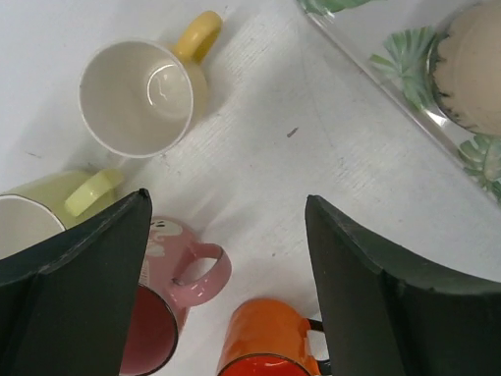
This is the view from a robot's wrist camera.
<question>After the yellow mug at (139, 95) and the lime mug at (25, 211) trade places, the lime mug at (25, 211) ends up on which side of where it started in the image, left or right?</question>
<answer>right</answer>
<question>To avoid crossing, the arm entering from the image's right edge should take which object, the lime mug at (25, 211) or the yellow mug at (139, 95)?</question>
<answer>the yellow mug</answer>
<question>Working up from the photo's lower edge, would the lime mug at (25, 211) be met later than the yellow mug at (139, 95)?</question>
<answer>no</answer>
